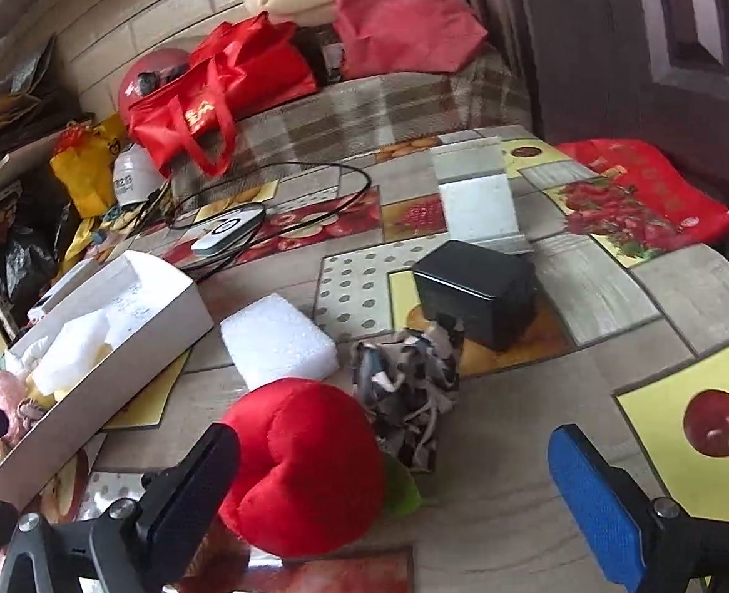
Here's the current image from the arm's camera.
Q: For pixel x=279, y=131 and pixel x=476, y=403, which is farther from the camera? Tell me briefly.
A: Between pixel x=279, y=131 and pixel x=476, y=403, the object deeper in the scene is pixel x=279, y=131.
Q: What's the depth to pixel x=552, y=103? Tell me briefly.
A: Measured from the camera, pixel x=552, y=103 is 58.2 cm away.
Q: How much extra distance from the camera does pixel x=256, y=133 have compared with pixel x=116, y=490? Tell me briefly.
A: Seen from the camera, pixel x=256, y=133 lies further off than pixel x=116, y=490 by about 49.8 cm.
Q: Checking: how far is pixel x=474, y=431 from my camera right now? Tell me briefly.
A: In camera coordinates, pixel x=474, y=431 has a depth of 16.0 cm.
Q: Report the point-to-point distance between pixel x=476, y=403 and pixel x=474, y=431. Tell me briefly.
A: distance from pixel x=476, y=403 to pixel x=474, y=431 is roughly 1.7 cm
